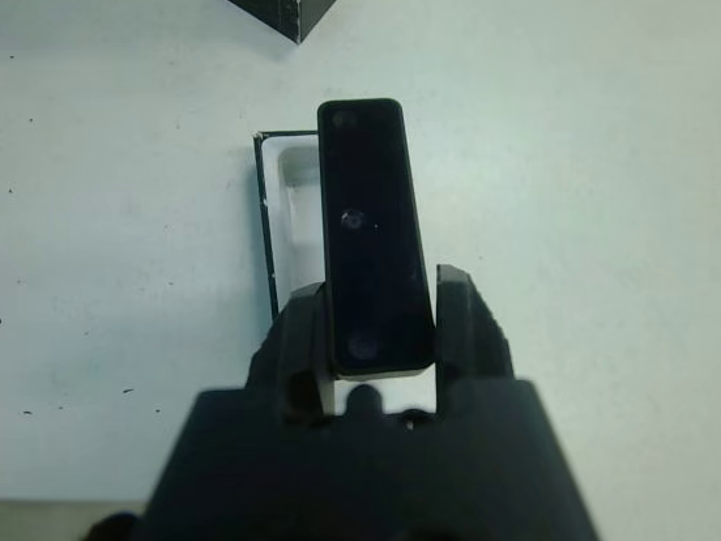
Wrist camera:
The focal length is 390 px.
The camera sees the white-lined box at (281, 204) at a depth of 16.4 centimeters.
Relative to the camera, the spot at (129, 410) sits at a depth of 15.6 centimeters.
The actual distance between the white-lined box at (281, 204) and the spot at (229, 201) is close to 3.3 centimeters.
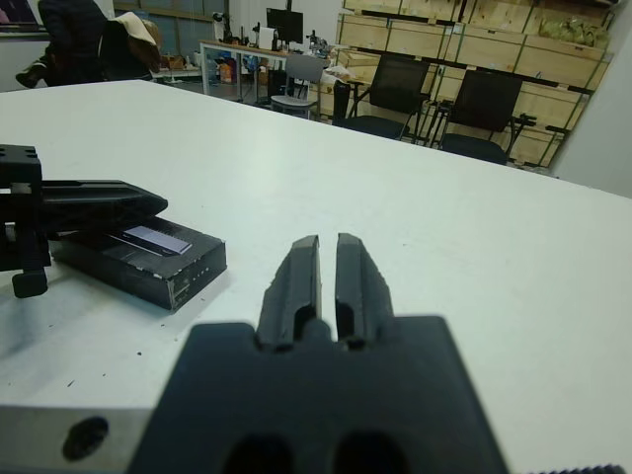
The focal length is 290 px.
The camera sees the lid at (148, 239) at a depth of 18.6 centimeters.
Relative to the camera, the spot at (526, 324) sits at a depth of 20.0 centimeters.
The actual distance between the spot at (134, 348) and the lid at (148, 239) is close to 6.9 centimeters.
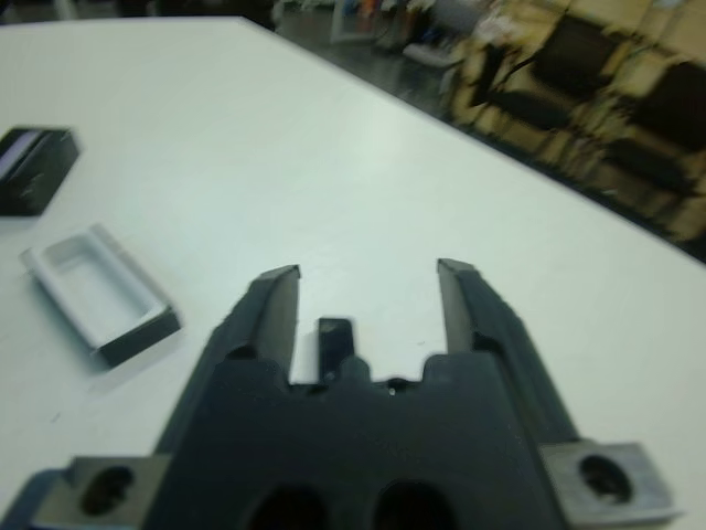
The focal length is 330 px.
The camera sees the small white-lined black tray at (97, 289) at a depth of 22.4 centimeters.
Relative to the camera, the spot at (402, 319) sits at a depth of 26.8 centimeters.
The actual distance between the small white-lined black tray at (97, 289) and the spot at (220, 244) is close to 9.1 centimeters.
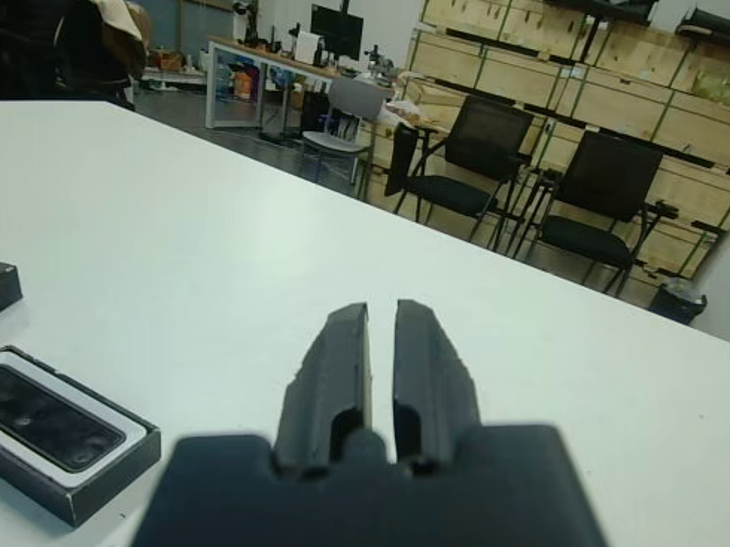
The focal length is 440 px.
The camera sees the white table at (334, 246) at a depth of 52.8 centimeters.
Relative to the camera, the spot at (548, 310) sits at a depth of 50.4 centimeters.
The actual distance between the white table at (334, 246) and the spot at (726, 81) is close to 276.4 centimeters.
